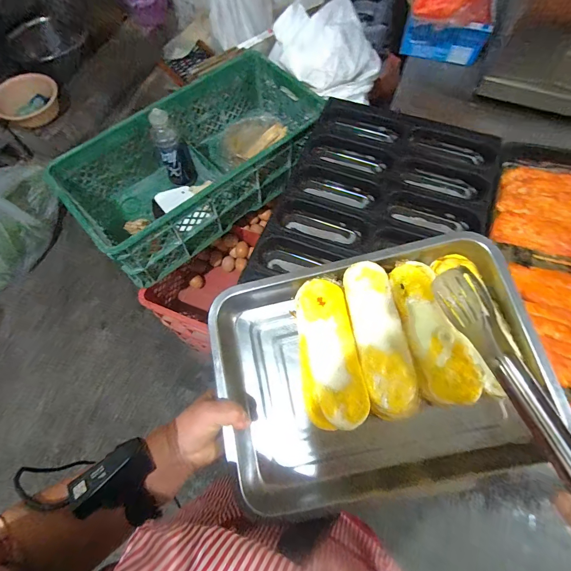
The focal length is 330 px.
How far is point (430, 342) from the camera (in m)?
0.352
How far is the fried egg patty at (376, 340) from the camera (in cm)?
35.5
